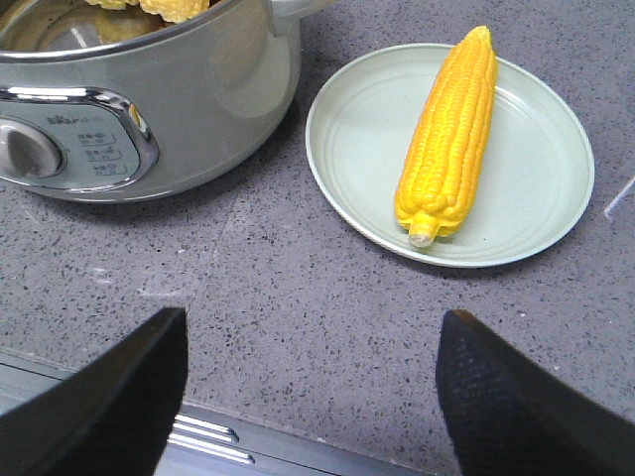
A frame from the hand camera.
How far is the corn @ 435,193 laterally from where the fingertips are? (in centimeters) Right 7.2 cm.
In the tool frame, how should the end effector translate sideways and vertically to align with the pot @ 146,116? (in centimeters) Left 8.8 cm / up 3.0 cm.
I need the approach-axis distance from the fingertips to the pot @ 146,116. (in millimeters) Approx. 161 mm.
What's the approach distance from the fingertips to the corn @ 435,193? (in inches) Approx. 7.1 in.
